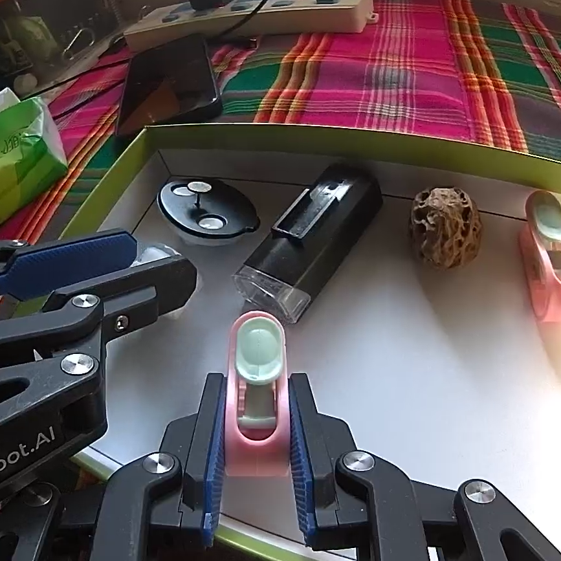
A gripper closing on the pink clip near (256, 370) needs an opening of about 1.7 cm.
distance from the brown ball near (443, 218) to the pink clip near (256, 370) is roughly 8.0 cm
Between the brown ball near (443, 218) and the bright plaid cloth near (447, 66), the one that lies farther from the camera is the bright plaid cloth.
